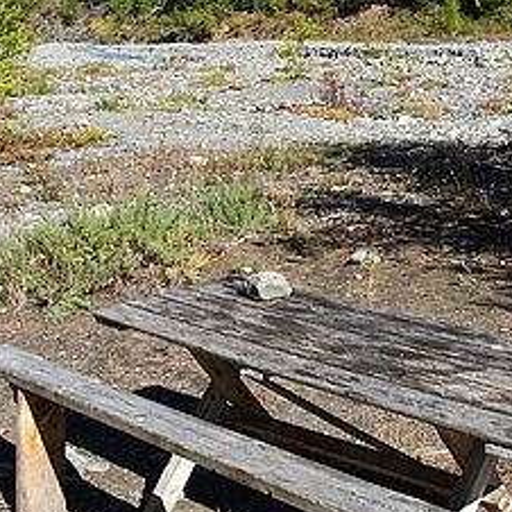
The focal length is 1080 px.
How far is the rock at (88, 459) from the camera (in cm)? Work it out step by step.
Endpoints: (65, 445), (109, 469)
True span ≈ 26.6 cm
Apparent span = √((109 - 65)² + (469 - 445)²) = 50 px
Distance from the camera = focal length × true span / apparent span = 1080 × 26.6 / 50 = 574.6 cm
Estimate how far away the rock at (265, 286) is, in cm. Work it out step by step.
Endpoints: (239, 286), (292, 286)
True span ≈ 27.3 cm
Apparent span = 292 - 239 = 53 px
Distance from the camera = focal length × true span / apparent span = 1080 × 27.3 / 53 = 556.3 cm
